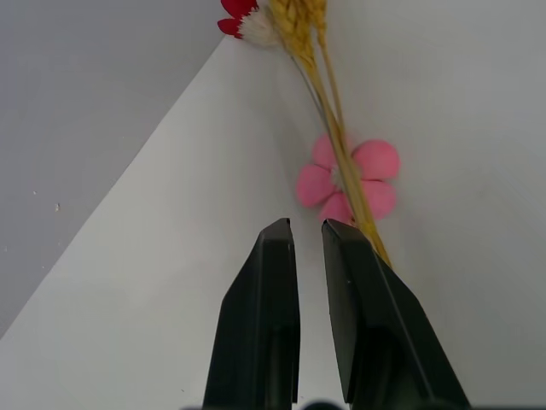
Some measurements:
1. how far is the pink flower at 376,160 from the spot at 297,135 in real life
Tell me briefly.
Around 42 millimeters.
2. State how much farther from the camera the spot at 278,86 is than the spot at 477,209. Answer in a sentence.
My estimate is 38 millimeters.
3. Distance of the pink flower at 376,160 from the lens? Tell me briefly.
Roughly 157 millimeters from the viewpoint.
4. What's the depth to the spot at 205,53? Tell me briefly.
Somewhere near 198 millimeters.
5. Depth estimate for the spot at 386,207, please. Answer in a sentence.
The camera is 153 millimeters from the spot at 386,207.
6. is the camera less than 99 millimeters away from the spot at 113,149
No.
